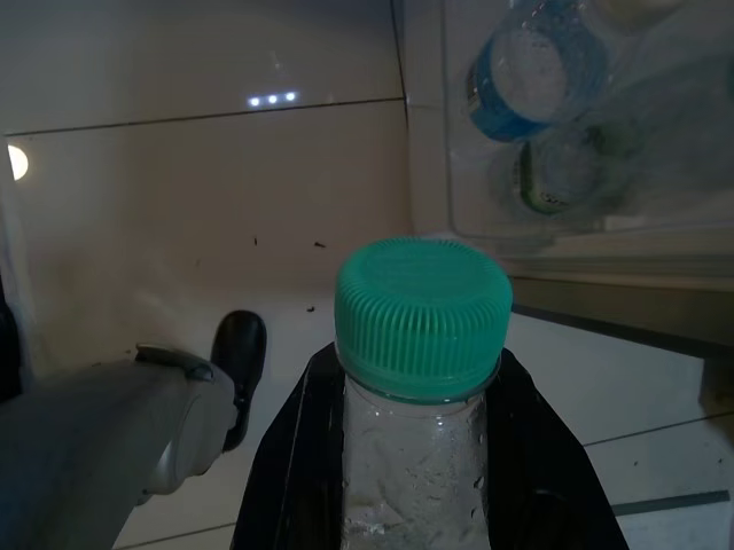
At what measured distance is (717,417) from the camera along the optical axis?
0.823m

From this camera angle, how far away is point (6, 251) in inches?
24.83

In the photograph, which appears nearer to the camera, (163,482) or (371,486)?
(371,486)

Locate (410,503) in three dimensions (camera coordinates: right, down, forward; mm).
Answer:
(8, 44, 85)

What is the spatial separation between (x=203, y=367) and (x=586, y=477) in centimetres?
33.9

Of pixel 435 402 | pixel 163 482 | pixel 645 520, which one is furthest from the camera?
pixel 645 520

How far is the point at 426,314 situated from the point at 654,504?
98.0 centimetres

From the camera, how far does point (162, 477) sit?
28.8cm

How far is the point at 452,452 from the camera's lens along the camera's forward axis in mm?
77

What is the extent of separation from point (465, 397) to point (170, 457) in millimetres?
279

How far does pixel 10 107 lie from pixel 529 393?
784 millimetres

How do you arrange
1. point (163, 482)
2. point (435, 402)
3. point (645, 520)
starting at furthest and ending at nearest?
point (645, 520), point (163, 482), point (435, 402)

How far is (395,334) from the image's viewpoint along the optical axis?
0.067 metres

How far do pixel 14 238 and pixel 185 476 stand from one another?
0.508 meters

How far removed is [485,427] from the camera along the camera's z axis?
7.6 cm

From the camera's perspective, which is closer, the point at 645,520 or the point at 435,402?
the point at 435,402

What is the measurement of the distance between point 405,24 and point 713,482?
0.944 metres

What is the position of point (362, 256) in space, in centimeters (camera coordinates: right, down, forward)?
(-0.1, -0.2, 8.5)

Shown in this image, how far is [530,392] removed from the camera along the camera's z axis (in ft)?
0.263

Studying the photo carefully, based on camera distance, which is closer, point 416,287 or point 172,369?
point 416,287

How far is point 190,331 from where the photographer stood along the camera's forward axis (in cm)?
67.2

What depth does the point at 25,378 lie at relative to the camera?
640 mm

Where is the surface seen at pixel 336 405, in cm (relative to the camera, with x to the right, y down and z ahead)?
(-0.5, 2.4, 8.1)
